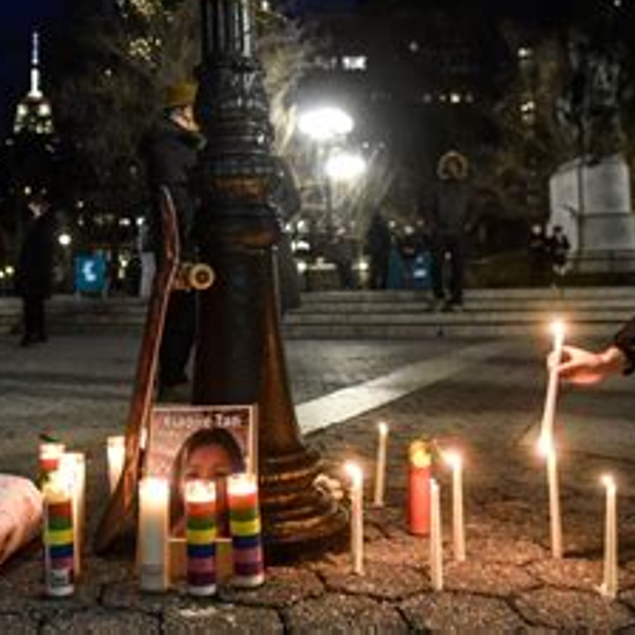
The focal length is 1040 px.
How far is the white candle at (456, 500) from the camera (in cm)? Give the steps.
Edges: (454, 450), (460, 562)
True span: about 34.2 cm
Span in the image = sqrt((460 - 454)^2 + (562 - 450)^2) = 112 px
Distance from the camera = focal length * true span / span in the image = 1040 * 34.2 / 112 = 317.6 cm
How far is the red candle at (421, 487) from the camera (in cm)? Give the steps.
Edges: (421, 439), (418, 536)
True span: about 32.9 cm
Span in the image = sqrt((421 - 418)^2 + (536 - 439)^2) = 97 px
Distance from the camera = focal length * true span / span in the image = 1040 * 32.9 / 97 = 352.7 cm
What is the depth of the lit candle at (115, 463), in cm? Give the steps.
Edges: (110, 435), (112, 492)
True span: about 19.4 cm
Span in the image = sqrt((112 - 110)^2 + (492 - 435)^2) = 57 px
Distance from the camera = focal length * true span / span in the image = 1040 * 19.4 / 57 = 354.0 cm
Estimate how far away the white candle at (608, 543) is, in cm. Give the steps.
Edges: (609, 472), (608, 598)
True span: about 34.5 cm
Span in the image = sqrt((609 - 608)^2 + (598 - 472)^2) = 126 px
Distance from the camera = focal length * true span / span in the image = 1040 * 34.5 / 126 = 284.8 cm
